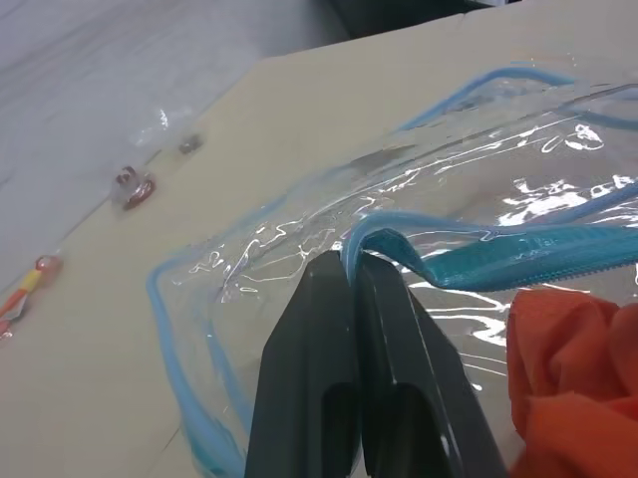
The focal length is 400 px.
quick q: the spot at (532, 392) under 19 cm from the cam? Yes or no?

yes

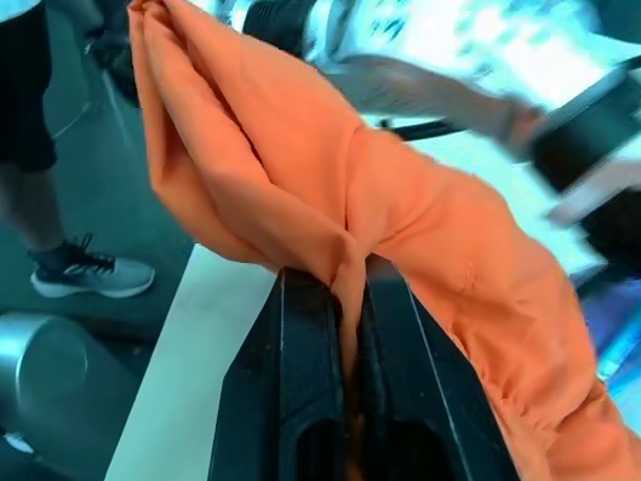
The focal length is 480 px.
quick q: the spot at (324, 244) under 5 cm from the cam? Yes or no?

no

